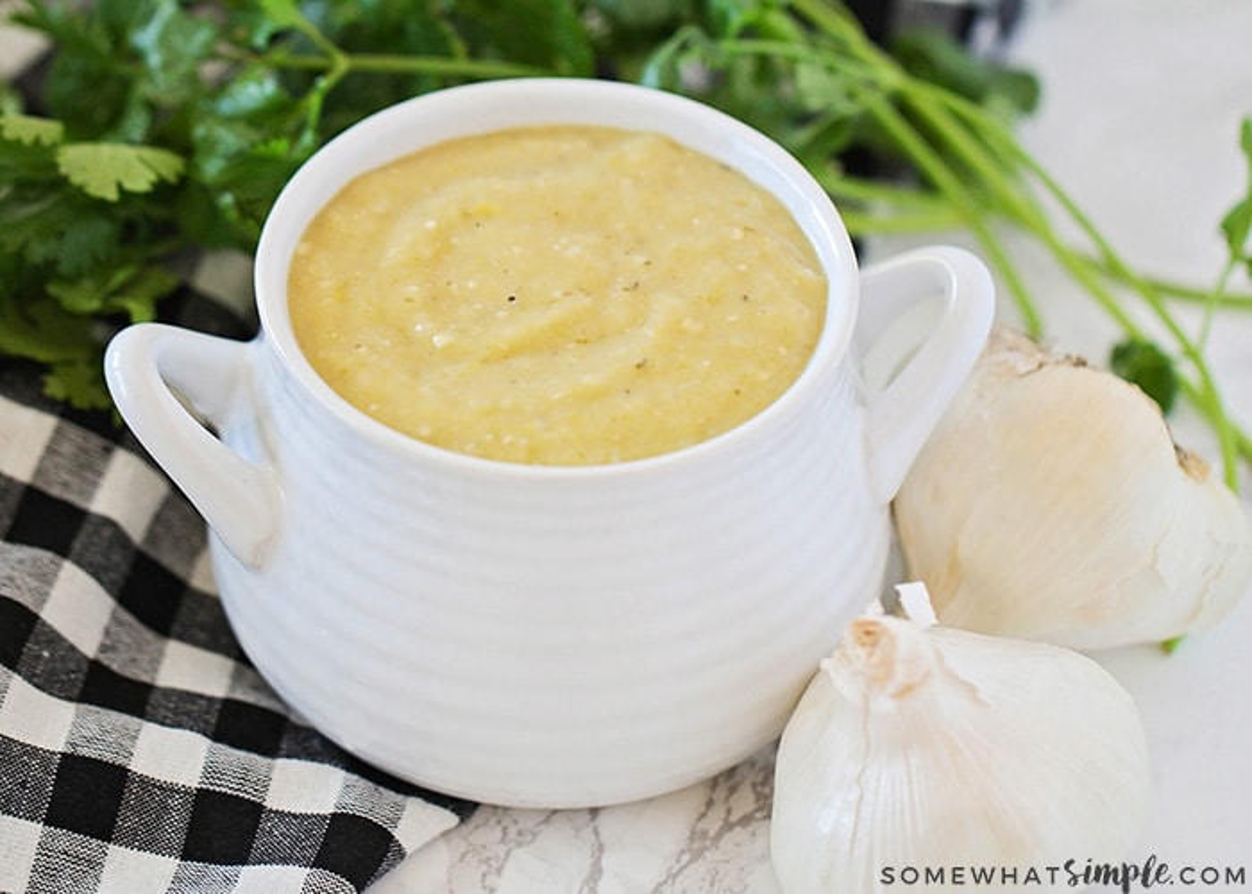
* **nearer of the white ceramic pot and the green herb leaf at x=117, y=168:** the white ceramic pot
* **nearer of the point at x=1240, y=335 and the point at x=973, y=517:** the point at x=973, y=517
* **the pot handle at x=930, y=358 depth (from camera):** 42.8 cm
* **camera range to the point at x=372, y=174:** 44.8 cm
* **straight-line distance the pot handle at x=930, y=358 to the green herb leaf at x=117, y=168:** 16.4 cm
